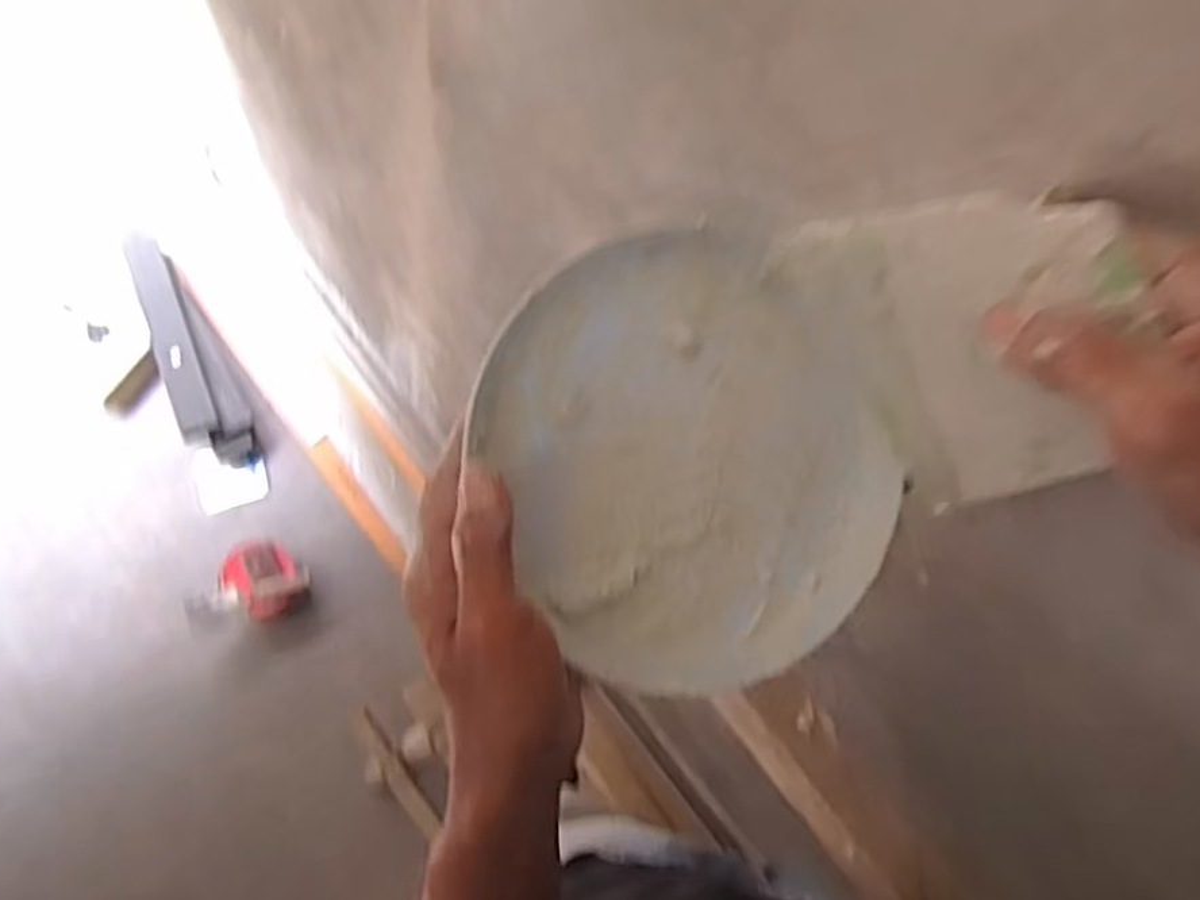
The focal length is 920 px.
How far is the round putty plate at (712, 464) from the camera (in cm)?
36.2
